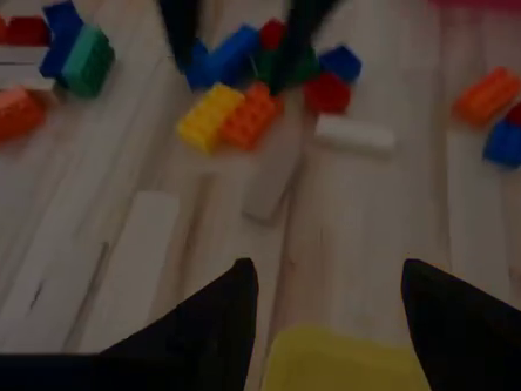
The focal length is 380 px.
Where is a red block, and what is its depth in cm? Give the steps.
Pixel: (326, 89)
Edges: (304, 92), (350, 92)
Size in pixels = 350 - 304 = 46 px
Physical size ≈ 4.3 cm
Depth = focal length · physical size / size in pixels = 380 · 4.3 / 46 = 35.5 cm
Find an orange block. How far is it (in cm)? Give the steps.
Pixel: (486, 99)
Edges: (462, 119), (514, 74)
Size in pixels = √((514 - 462)² + (119 - 74)²) = 69 px
Physical size ≈ 6.9 cm
Depth = focal length · physical size / size in pixels = 380 · 6.9 / 69 = 38.0 cm
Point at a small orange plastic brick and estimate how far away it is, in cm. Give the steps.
Pixel: (256, 112)
Edges: (237, 107), (266, 129)
Size in pixels = √((266 - 237)² + (129 - 107)²) = 36 px
Physical size ≈ 3.3 cm
Depth = focal length · physical size / size in pixels = 380 · 3.3 / 36 = 34.8 cm
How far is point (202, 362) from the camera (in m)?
0.060
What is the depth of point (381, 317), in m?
0.290
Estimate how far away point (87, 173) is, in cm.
34.2
